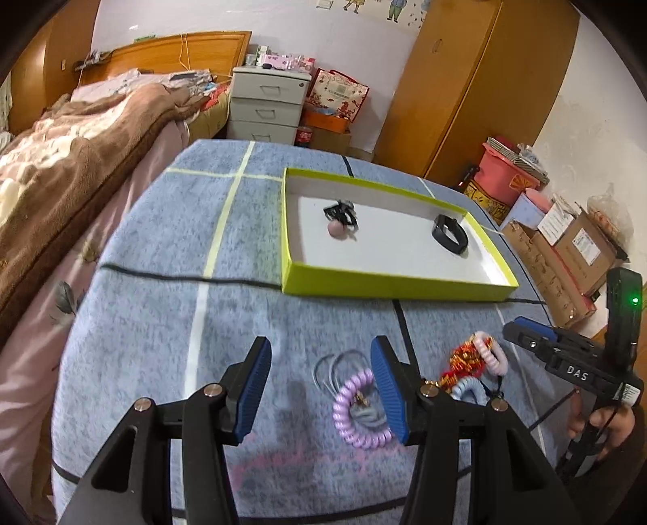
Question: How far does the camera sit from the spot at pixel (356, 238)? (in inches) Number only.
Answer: 9.8

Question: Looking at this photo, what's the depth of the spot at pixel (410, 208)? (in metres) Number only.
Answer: 0.311

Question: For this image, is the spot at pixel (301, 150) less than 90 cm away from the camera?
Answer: yes

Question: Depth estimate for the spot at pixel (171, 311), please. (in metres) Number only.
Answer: 0.148

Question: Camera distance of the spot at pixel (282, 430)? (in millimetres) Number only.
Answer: 124

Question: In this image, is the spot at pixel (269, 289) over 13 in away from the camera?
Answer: no

